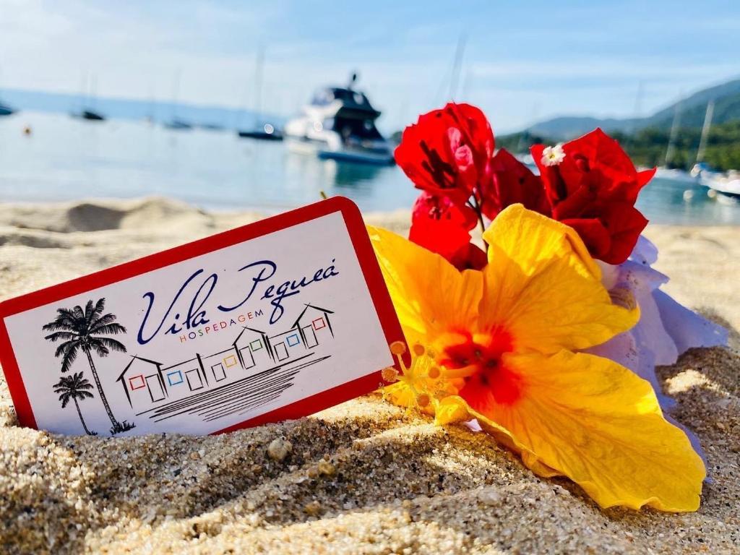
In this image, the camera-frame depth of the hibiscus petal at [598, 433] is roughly 8.4 inches.
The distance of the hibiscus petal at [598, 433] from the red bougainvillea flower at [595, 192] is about 2.3 inches.
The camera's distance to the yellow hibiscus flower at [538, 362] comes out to 8.6 inches.
